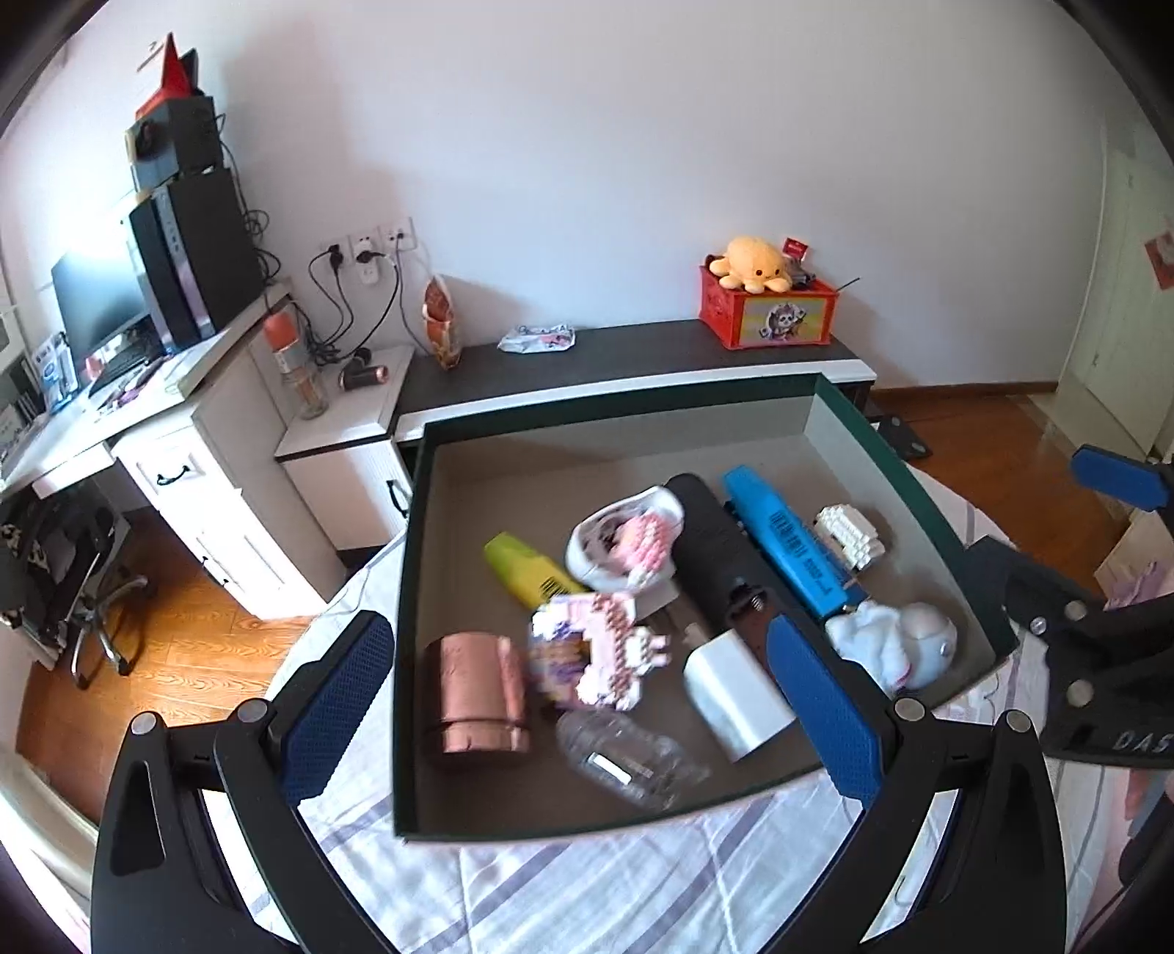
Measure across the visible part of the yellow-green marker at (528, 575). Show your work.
Actual span: about 2.8 cm
Endpoints: (510, 595), (546, 556)
Span in the image = sqrt((546 - 510)^2 + (595 - 556)^2) = 53 px
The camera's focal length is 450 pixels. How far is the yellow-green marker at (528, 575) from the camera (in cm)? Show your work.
Distance from the camera = focal length * actual span / span in the image = 450 * 2.8 / 53 = 23.8 cm
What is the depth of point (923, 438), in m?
1.36
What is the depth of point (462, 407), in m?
0.95
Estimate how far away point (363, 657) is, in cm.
9.2
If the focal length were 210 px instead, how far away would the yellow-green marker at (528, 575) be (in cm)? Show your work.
Distance from the camera = focal length * actual span / span in the image = 210 * 2.8 / 53 = 11.1 cm
